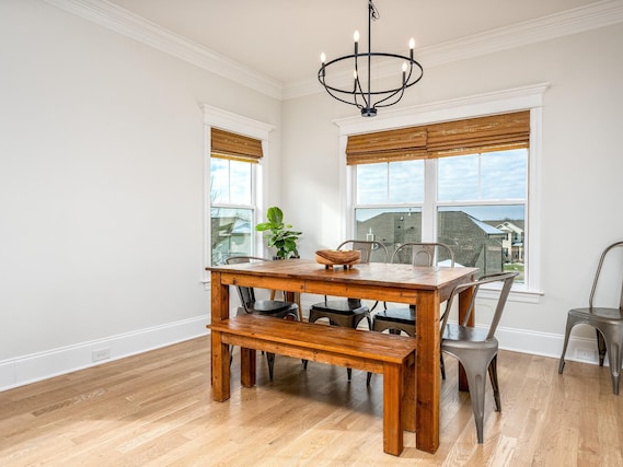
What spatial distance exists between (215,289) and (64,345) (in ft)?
4.49

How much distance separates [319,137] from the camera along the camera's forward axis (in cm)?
503

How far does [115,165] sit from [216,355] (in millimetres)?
1912

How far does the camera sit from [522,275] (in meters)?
3.80

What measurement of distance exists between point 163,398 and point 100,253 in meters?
1.40

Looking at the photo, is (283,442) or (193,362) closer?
(283,442)

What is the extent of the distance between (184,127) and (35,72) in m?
1.32

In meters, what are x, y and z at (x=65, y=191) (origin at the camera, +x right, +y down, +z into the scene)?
(-1.88, -0.32, 3.21)

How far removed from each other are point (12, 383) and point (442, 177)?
13.2ft

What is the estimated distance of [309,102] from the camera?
16.8 ft

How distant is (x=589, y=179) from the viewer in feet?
11.3

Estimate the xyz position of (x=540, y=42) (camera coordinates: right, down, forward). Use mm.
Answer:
(2018, -1689, 3637)

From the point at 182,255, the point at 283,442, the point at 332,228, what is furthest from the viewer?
the point at 332,228

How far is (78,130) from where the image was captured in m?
3.28

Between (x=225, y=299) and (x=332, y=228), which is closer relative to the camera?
(x=225, y=299)

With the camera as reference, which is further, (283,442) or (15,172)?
(15,172)

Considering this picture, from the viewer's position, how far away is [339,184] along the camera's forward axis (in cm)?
488

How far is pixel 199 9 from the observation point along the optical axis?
3456mm

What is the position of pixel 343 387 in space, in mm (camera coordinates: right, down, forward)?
(222, 1077, 2897)

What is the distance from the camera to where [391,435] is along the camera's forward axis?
2.04 metres

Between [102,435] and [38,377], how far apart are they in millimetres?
1185

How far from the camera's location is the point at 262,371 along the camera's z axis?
3246 millimetres

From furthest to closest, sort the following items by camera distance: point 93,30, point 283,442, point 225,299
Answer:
point 93,30
point 225,299
point 283,442
